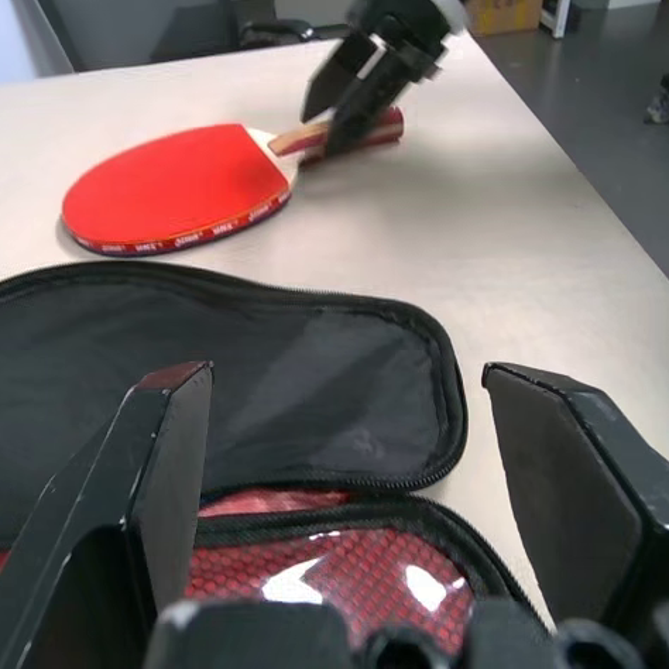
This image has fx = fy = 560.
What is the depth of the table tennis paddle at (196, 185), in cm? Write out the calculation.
Physical size ≈ 18.1 cm
Endpoints: (65, 223), (321, 150)
Size in pixels = √((321 − 65)² + (223 − 150)²) = 266 px
Distance from the camera = focal length × physical size / size in pixels = 560 × 18.1 / 266 = 38.1 cm
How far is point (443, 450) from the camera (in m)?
0.200
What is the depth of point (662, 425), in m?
0.213
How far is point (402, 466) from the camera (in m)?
0.198
